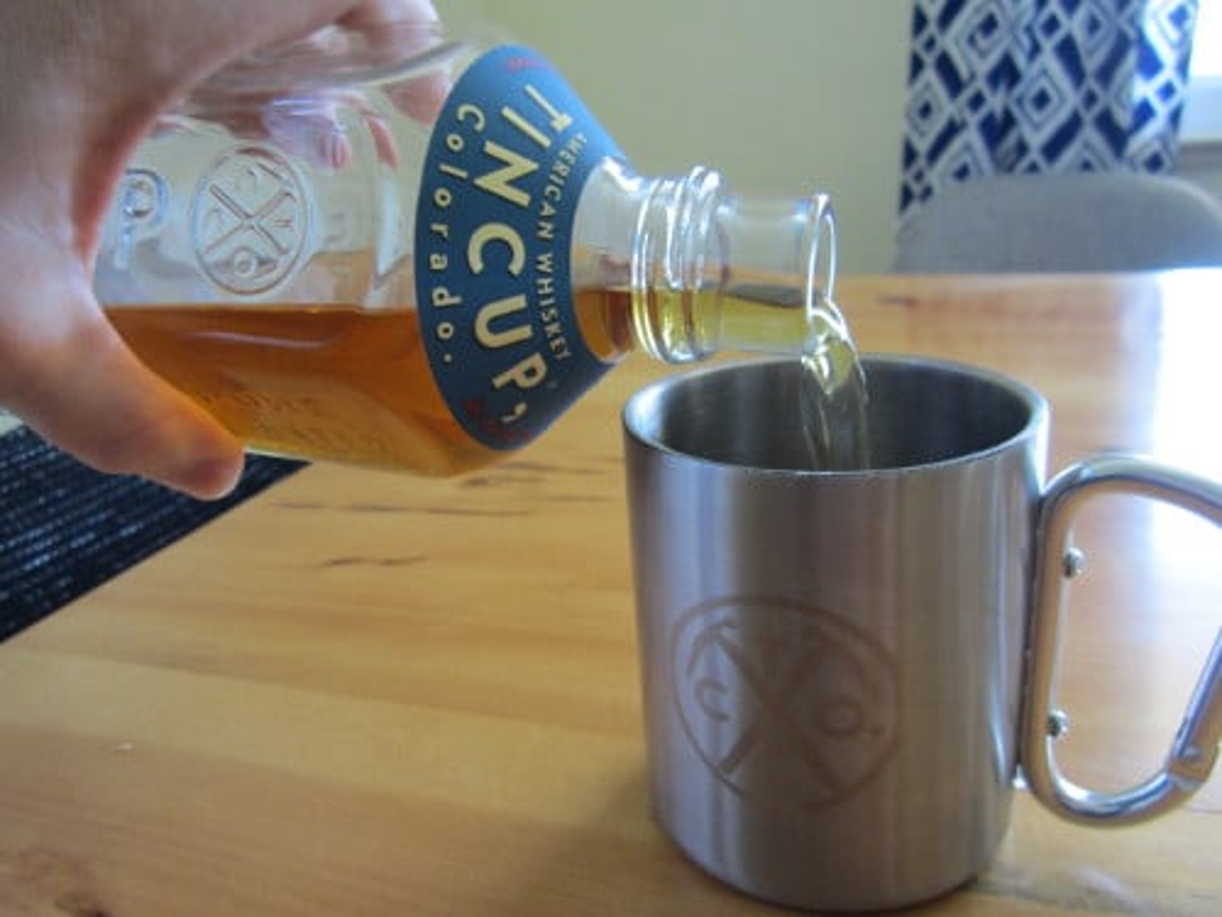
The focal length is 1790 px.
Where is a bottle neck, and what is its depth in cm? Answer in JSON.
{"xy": [705, 265], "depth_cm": 36.5}
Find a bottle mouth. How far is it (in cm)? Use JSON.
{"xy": [819, 255], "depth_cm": 36.4}
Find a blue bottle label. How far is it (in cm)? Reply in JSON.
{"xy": [504, 248], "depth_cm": 35.1}
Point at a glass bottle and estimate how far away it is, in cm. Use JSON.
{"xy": [426, 253], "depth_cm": 34.7}
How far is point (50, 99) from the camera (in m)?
0.32
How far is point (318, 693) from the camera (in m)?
0.42
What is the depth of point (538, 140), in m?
0.36
